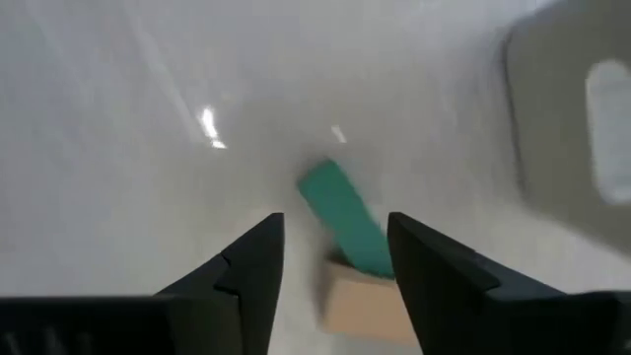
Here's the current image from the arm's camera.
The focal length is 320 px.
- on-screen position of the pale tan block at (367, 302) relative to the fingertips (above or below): Below.
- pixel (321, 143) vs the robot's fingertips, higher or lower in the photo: Higher.
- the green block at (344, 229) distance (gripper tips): 5.8 centimeters.
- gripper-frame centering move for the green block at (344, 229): Right: 0.5 centimeters, then down: 2.9 centimeters.
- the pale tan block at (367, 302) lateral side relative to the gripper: Right.
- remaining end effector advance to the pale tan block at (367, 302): 3.5 centimeters.
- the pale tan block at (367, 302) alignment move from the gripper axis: Right: 1.6 centimeters, then down: 6.3 centimeters.
